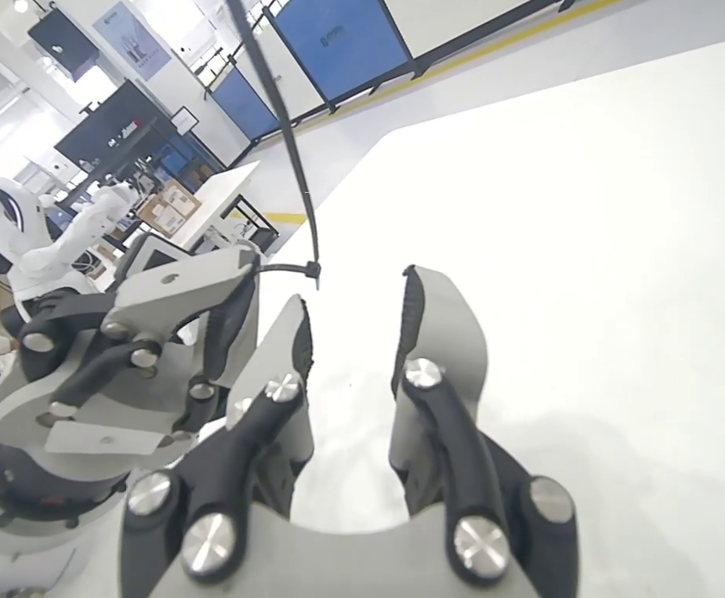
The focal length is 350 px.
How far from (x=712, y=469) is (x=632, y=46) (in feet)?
6.440

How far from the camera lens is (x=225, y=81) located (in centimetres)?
389.4

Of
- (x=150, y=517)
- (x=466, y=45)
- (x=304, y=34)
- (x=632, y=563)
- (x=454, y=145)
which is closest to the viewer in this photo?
(x=150, y=517)

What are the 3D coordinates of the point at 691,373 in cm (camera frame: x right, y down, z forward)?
(15.9, 3.6, 16.3)

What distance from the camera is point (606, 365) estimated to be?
18.8cm

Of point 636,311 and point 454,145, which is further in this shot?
point 454,145

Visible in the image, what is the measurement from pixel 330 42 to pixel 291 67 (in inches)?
24.07

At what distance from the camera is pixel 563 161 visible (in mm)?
302

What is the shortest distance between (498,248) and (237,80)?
14.692 ft

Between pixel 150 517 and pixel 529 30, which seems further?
pixel 529 30

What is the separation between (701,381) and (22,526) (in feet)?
1.056

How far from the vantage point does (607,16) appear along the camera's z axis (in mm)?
1641

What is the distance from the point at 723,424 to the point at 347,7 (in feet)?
11.040

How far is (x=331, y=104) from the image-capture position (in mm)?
3512

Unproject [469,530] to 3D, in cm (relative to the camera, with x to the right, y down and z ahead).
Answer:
(1.8, 3.8, 5.7)

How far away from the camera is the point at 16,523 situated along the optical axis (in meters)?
0.166

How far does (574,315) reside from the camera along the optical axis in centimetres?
21.5

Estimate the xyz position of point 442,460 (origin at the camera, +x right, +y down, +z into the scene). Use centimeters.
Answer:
(1.6, 3.2, 6.9)

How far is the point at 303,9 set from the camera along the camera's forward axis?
2.853 metres

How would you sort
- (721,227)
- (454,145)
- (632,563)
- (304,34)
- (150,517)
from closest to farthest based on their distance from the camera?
(150,517)
(632,563)
(721,227)
(454,145)
(304,34)

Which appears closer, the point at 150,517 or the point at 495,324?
the point at 150,517

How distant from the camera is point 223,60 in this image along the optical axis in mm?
3938

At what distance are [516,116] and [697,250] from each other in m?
0.268
